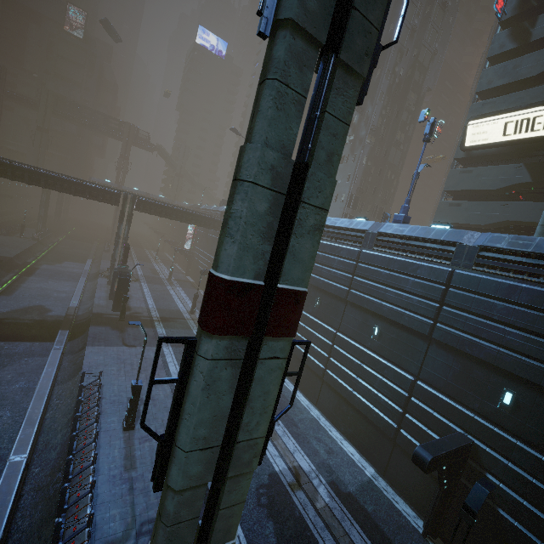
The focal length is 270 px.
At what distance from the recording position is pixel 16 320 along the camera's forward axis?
23188mm

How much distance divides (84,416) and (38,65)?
99055 mm

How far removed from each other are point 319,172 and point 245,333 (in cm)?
355

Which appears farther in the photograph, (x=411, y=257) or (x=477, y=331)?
(x=411, y=257)

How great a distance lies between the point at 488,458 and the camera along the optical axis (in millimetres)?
11273

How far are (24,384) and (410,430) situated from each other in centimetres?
2224

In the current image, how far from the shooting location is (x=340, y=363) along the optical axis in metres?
18.8

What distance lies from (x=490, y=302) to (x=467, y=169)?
717 inches

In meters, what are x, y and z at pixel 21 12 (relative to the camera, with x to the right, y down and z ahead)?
(-62.24, -64.56, 67.62)

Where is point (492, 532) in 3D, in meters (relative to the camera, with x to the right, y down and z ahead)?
(8.90, 10.51, 10.98)

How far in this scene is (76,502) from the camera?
9.55 meters

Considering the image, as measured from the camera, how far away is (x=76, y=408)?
43.7 feet

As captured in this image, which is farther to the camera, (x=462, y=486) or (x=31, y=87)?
(x=31, y=87)

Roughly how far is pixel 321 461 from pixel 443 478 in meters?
5.94

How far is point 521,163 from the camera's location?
21281 millimetres

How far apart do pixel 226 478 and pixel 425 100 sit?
3435 inches

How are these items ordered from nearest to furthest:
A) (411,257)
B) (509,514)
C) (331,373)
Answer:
(509,514) → (411,257) → (331,373)

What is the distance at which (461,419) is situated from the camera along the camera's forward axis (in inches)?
482

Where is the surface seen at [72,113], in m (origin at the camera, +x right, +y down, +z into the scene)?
(-47.59, -37.85, 64.94)

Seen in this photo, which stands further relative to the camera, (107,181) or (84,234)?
(84,234)

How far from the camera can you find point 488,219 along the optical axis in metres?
22.6

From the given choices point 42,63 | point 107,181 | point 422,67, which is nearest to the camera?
point 422,67

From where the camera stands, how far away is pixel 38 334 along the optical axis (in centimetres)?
2203
